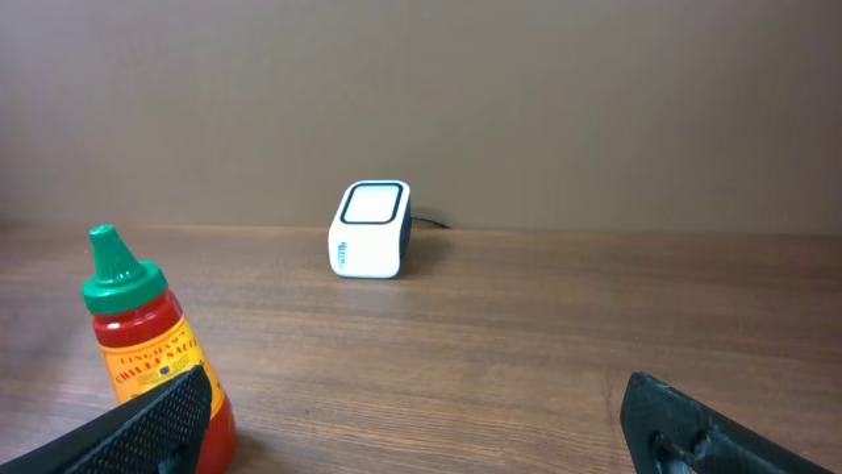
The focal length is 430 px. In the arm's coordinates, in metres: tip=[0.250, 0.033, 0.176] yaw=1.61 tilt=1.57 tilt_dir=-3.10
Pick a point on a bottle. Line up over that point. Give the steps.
Bottle: at (148, 340)
Where the gripper would land: below the image
Gap right in the image ~ -0.156 m
Gap up in the image ~ 0.119 m
Image right, in the arm's axes = (cos(yaw), sin(yaw)) = (cos(1.61), sin(1.61)) = (-0.039, 0.999)
Image up, in the arm's axes = (-sin(yaw), cos(yaw)) = (-0.999, -0.039)
Move = gap right * image right + gap up * image up = -0.156 * (-0.039, 0.999) + 0.119 * (-0.999, -0.039) = (-0.113, -0.160) m
Goal = tip + move = (0.250, 0.033) + (-0.113, -0.160) = (0.137, -0.127) m
Length of the move = sqrt((-0.113)**2 + (-0.160)**2) = 0.196 m
Lined up to begin with (within 0.02 m)? 0.196 >= 0.02, so no
